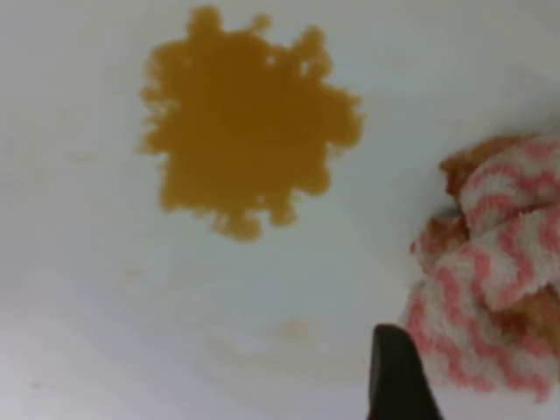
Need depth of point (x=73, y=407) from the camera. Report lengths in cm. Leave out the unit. 27.6
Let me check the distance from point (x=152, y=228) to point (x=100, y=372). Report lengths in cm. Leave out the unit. 7.8
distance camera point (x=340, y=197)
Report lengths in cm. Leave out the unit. 25.8
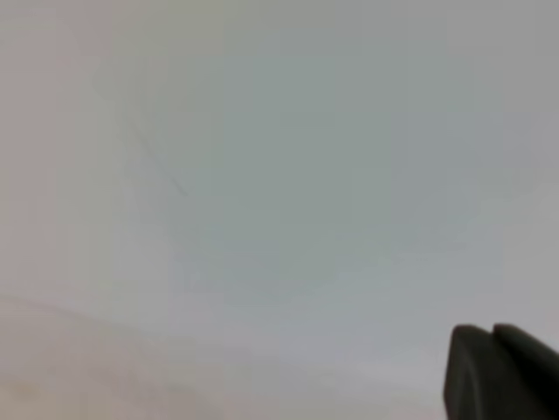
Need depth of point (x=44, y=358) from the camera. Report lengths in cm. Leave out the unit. 60.7
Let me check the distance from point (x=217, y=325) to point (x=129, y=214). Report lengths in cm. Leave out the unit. 17.7
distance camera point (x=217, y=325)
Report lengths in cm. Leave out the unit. 62.5
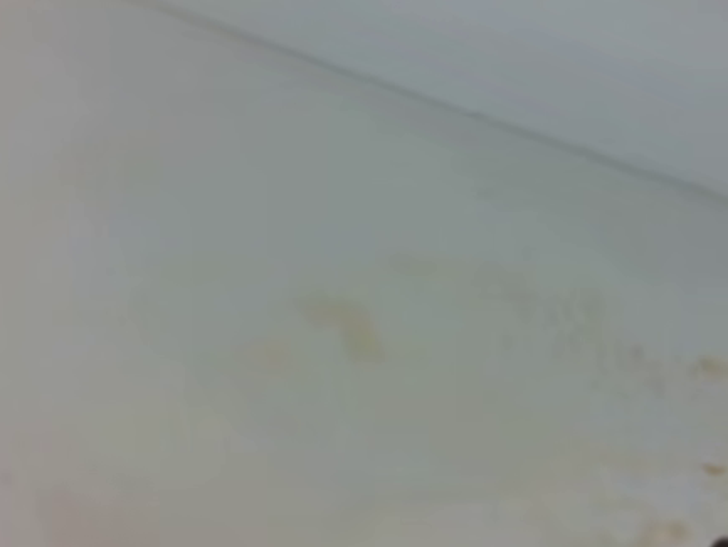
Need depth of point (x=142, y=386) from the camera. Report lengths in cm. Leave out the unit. 45.4
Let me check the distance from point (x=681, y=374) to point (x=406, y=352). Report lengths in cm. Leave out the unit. 11.8
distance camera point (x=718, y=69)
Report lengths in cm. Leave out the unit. 42.9
